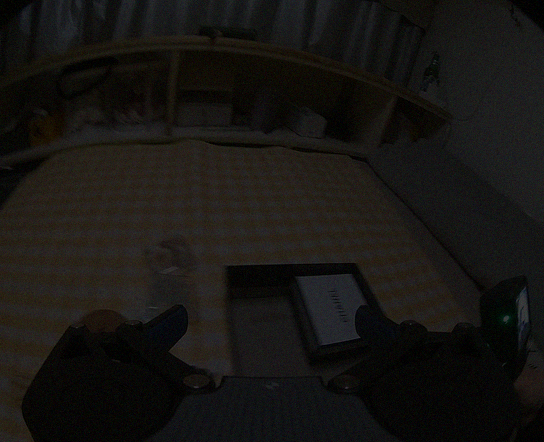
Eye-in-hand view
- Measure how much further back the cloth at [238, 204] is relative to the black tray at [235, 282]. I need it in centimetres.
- 17.3cm.
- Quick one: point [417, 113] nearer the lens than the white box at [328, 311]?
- No.
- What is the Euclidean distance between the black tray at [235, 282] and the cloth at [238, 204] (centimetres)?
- 22.1cm.
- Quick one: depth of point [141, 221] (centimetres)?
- 41.6cm.
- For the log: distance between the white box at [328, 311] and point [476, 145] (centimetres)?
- 95.8cm.
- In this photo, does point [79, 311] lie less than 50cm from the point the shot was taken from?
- Yes.
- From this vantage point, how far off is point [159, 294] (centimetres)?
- 31.2cm.
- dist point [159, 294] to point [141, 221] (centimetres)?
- 17.4cm.
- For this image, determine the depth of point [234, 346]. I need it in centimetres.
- 30.5cm.
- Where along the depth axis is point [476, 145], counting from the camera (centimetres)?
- 69.1cm.
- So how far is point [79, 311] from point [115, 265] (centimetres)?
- 9.8cm.
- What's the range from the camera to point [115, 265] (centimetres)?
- 34.3cm.
